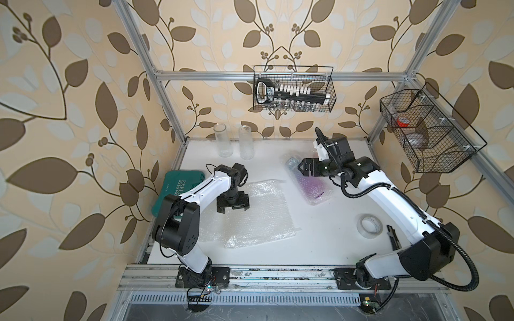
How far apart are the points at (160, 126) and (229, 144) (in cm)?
36.9
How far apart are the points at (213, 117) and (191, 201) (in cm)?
74.9
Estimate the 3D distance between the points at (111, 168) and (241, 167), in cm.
46.1
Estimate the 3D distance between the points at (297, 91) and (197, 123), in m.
0.65
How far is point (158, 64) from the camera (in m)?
0.92
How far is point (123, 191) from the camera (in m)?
0.75
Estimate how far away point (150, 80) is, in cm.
94.1
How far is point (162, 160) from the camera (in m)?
1.01
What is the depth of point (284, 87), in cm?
83.3
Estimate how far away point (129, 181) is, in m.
0.79
